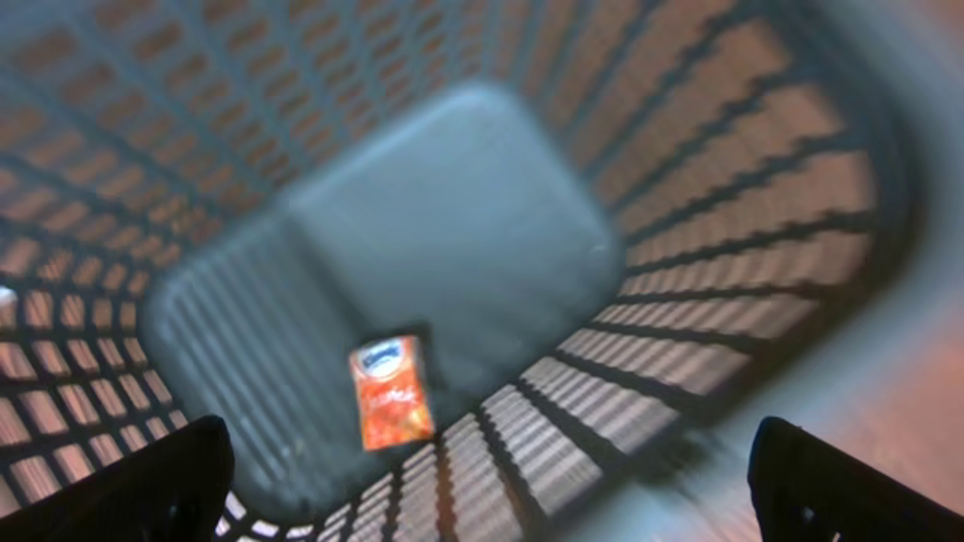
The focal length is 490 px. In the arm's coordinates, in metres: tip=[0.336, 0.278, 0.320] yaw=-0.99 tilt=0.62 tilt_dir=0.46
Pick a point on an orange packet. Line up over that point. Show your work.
Orange packet: pixel (389, 392)
Where the gripper would land: (449, 373)
Gap right in the image: about -0.046 m
Gap up in the image: about -0.013 m
Image right, in the arm's axes = (cos(yaw), sin(yaw)) = (cos(-0.99), sin(-0.99)) = (0.549, -0.836)
Image up, in the arm's axes = (-sin(yaw), cos(yaw)) = (0.836, 0.549)
Move = gap right * image right + gap up * image up = -0.046 * (0.549, -0.836) + (-0.013) * (0.836, 0.549) = (-0.036, 0.031) m
Goal = tip + move = (0.336, 0.278) + (-0.036, 0.031) = (0.300, 0.309) m
Length of the move = sqrt((-0.036)^2 + 0.031^2) = 0.048 m
Lined up to begin with (within 0.02 m)? 0.048 >= 0.02, so no
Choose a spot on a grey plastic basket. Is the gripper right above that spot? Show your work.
Grey plastic basket: pixel (698, 110)
Where the gripper would land: (449, 373)
Gap right in the image: about 0.129 m
Gap up in the image: about 0.150 m
Image right, in the arm's axes = (cos(yaw), sin(yaw)) = (cos(-0.99), sin(-0.99)) = (0.549, -0.836)
Image up, in the arm's axes = (-sin(yaw), cos(yaw)) = (0.836, 0.549)
Move = gap right * image right + gap up * image up = 0.129 * (0.549, -0.836) + 0.150 * (0.836, 0.549) = (0.196, -0.025) m
Goal = tip + move = (0.336, 0.278) + (0.196, -0.025) = (0.532, 0.253) m
Length of the move = sqrt(0.196^2 + (-0.025)^2) = 0.198 m
Lined up (within 0.02 m)? 0.198 >= 0.02, so no
